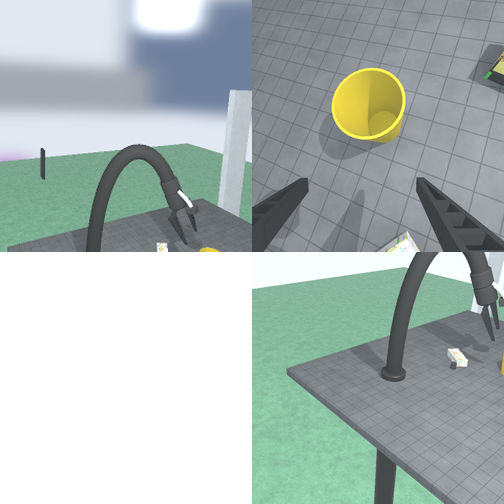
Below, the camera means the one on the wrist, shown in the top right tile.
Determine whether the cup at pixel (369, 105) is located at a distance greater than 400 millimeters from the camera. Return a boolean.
False
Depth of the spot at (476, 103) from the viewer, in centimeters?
24.8 centimeters
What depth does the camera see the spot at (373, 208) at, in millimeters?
242 millimeters
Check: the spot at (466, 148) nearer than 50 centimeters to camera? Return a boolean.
True
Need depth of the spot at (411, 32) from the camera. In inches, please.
11.9 inches
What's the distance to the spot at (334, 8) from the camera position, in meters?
0.355 meters
